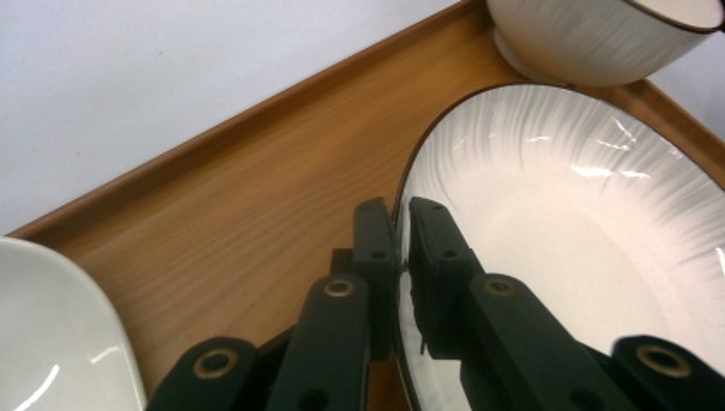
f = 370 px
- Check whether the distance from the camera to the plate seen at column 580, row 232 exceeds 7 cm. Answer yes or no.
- yes
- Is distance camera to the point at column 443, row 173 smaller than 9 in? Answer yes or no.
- yes
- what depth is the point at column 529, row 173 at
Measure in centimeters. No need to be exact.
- It's 16 cm away.
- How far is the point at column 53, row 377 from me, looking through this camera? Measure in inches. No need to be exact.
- Its depth is about 3 in.
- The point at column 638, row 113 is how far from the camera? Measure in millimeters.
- Somewhere near 239 mm.
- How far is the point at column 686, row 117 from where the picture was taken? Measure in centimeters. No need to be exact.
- That's 23 cm.
